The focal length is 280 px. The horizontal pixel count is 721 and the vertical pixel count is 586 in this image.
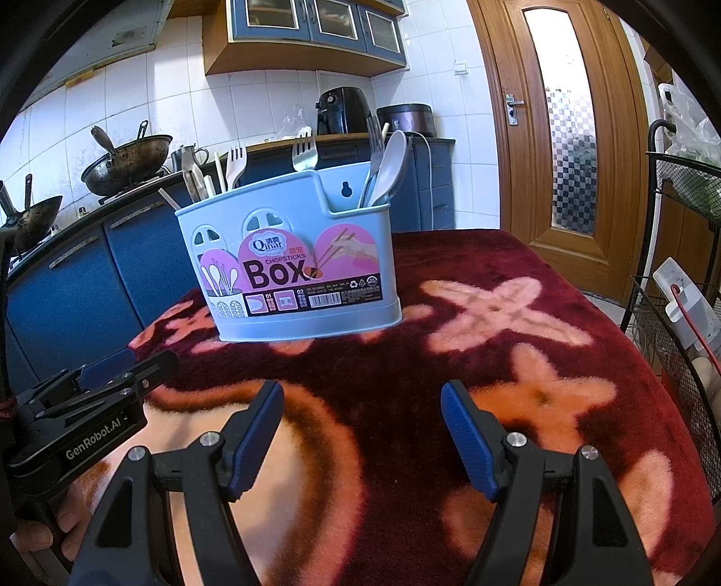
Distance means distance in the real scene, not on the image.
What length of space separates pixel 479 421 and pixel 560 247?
1554mm

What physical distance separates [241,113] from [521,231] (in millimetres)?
1560

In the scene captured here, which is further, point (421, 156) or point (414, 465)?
point (421, 156)

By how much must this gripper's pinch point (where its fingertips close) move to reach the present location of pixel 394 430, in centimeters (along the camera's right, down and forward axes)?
(1.7, 2.7, 1.1)

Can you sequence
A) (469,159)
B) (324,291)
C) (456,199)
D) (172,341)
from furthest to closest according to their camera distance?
1. (456,199)
2. (469,159)
3. (172,341)
4. (324,291)

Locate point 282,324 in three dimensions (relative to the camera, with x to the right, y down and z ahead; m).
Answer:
(-0.071, 0.011, 0.242)

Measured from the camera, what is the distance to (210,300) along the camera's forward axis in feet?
0.787

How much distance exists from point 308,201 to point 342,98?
114.4 cm

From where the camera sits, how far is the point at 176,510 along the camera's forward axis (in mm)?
96

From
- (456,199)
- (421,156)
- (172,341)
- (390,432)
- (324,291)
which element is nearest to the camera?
(390,432)

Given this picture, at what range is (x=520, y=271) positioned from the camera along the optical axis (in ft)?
0.968

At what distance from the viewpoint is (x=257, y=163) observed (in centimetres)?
64.9

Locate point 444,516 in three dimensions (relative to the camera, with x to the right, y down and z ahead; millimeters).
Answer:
(36, 88, 92)

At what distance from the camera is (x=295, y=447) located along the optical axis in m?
0.138

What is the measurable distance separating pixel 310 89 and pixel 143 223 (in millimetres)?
1209

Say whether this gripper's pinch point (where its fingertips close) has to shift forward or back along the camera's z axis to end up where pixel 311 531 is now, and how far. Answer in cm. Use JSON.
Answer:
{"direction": "back", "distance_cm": 3.5}

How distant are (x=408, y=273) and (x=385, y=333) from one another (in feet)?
0.431

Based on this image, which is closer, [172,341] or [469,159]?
[172,341]

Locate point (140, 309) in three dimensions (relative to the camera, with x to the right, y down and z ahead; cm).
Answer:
(-54.7, -0.8, 52.3)

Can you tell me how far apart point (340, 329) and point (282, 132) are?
1.079 m

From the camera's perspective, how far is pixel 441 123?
127.8 cm

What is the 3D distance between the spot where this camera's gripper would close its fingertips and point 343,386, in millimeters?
51

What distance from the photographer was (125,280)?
0.478 meters

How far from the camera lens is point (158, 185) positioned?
46.9cm

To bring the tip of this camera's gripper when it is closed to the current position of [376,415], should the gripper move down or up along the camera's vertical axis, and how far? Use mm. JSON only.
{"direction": "down", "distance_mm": 23}

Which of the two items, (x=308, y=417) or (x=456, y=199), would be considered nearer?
(x=308, y=417)

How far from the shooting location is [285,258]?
0.208 metres
